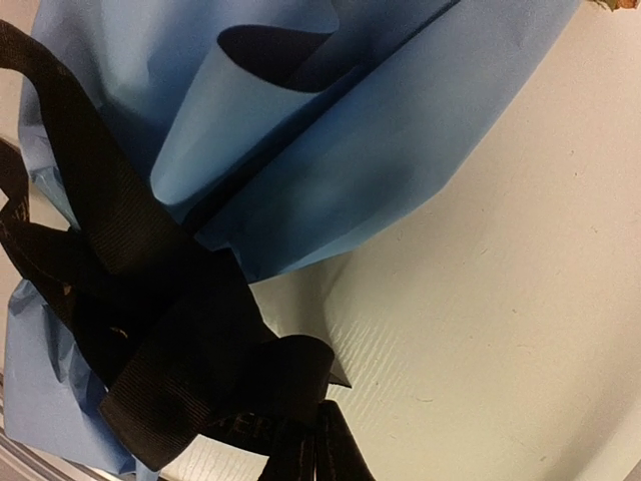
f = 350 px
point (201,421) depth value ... 2.8 inches
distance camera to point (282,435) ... 2.8 inches
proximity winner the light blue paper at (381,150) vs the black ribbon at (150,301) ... The black ribbon
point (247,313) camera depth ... 3.6 inches
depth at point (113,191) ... 2.9 inches
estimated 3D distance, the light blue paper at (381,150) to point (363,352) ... 4.4 inches
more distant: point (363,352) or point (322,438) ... Point (363,352)
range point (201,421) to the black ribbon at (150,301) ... 1.3 inches
